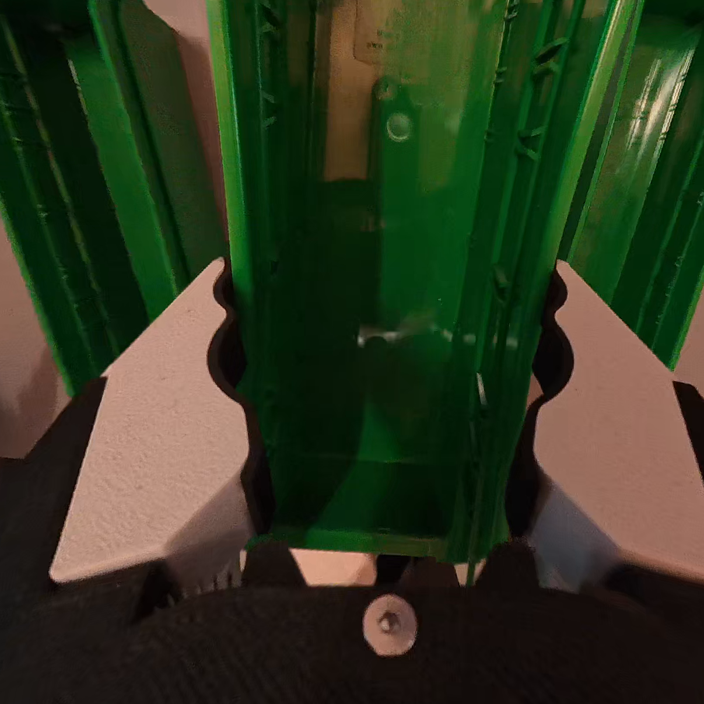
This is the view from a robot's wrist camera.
Looking through the camera, the green bin near [412, 132] is about 7.2 in away.
Looking through the camera, the point at [300, 11] is about 6.0 in away.
Looking through the camera, the point at [164, 142] is about 13.1 in away.
